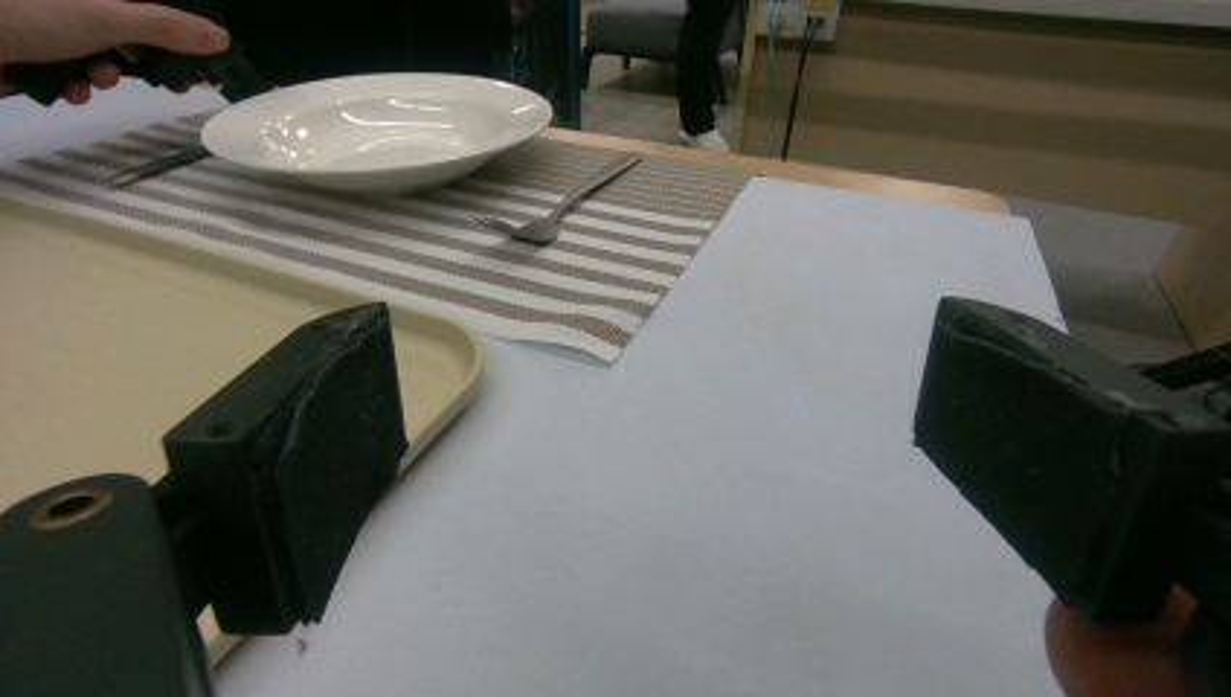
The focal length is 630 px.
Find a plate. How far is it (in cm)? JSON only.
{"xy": [373, 135], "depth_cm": 45.7}
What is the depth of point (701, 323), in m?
0.28
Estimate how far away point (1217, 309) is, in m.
1.55
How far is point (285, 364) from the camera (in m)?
0.08
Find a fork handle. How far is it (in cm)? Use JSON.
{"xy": [625, 161], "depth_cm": 44.4}
